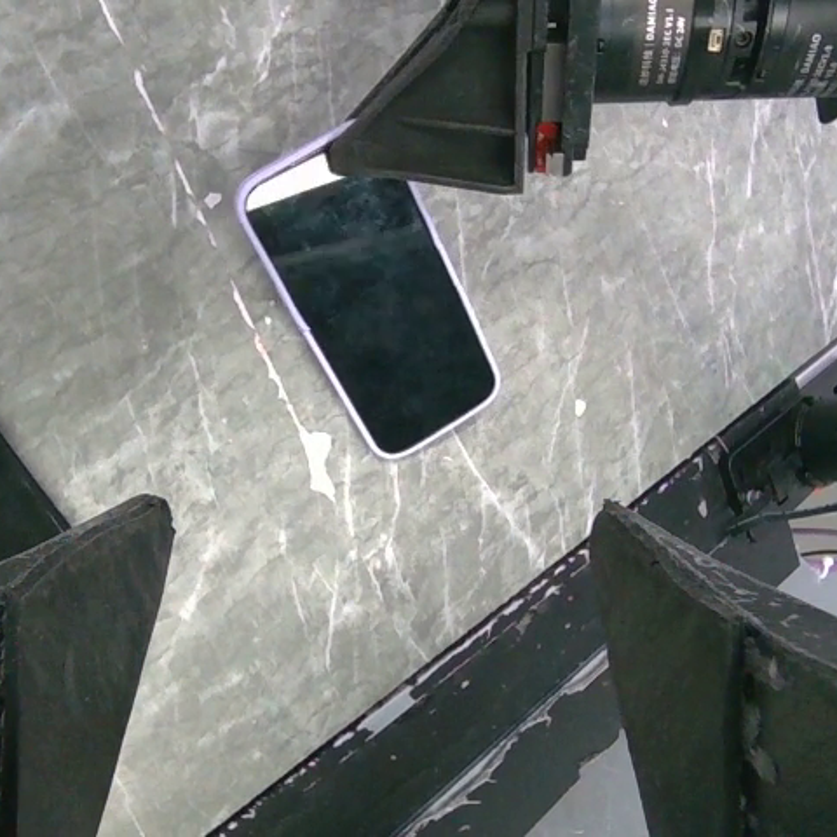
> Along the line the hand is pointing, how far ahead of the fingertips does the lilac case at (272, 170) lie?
0.242 meters
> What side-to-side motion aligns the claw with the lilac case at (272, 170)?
0.061 meters left
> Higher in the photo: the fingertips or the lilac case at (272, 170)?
the lilac case at (272, 170)
